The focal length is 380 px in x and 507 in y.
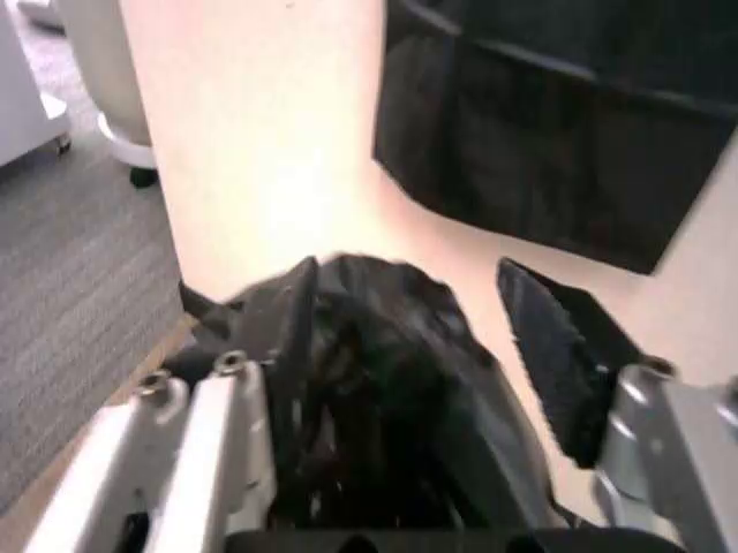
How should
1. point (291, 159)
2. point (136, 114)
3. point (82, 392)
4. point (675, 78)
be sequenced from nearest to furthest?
1. point (675, 78)
2. point (291, 159)
3. point (82, 392)
4. point (136, 114)

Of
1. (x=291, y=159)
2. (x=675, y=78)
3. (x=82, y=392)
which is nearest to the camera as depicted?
(x=675, y=78)

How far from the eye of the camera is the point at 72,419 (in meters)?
0.63

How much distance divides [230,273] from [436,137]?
0.47m

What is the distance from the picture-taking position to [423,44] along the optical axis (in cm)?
32.7

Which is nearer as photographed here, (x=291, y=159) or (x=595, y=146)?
(x=595, y=146)

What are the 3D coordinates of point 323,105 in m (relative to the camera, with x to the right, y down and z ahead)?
(-0.051, -0.154, 0.444)

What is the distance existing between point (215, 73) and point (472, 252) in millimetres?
375

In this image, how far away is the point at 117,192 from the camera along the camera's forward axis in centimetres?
100.1

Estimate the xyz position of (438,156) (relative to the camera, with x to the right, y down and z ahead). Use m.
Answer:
(0.069, -0.087, 0.356)

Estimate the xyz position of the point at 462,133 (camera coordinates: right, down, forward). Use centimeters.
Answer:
(8.7, -9.9, 33.8)

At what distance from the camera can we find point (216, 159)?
1.853 feet

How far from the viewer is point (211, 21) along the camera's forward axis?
0.46 meters

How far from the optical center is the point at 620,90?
282 mm

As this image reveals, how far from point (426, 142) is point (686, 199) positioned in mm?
218

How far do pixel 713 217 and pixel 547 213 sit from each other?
0.13 meters

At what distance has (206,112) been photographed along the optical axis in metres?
0.53

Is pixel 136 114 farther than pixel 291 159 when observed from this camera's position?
Yes

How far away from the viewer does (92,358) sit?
27.66 inches

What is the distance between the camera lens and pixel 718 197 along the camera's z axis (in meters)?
0.31

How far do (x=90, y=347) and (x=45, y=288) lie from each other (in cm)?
17.7

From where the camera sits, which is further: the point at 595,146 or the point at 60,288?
the point at 60,288
